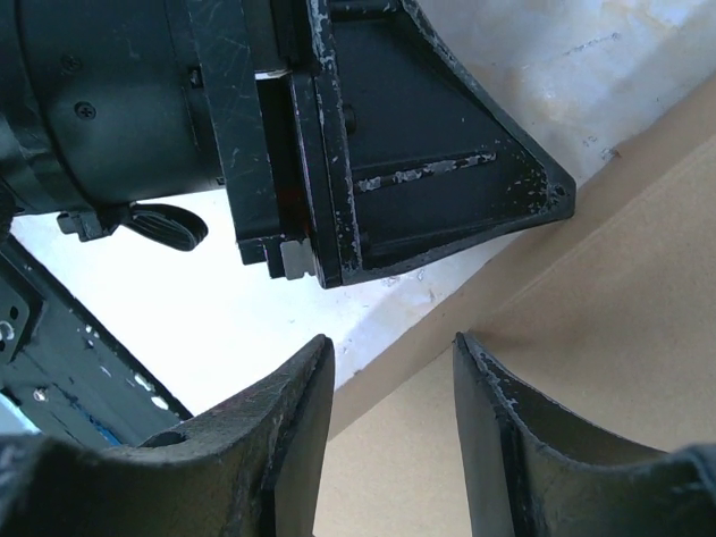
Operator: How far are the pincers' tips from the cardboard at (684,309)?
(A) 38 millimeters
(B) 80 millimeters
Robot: (B) 80 millimeters
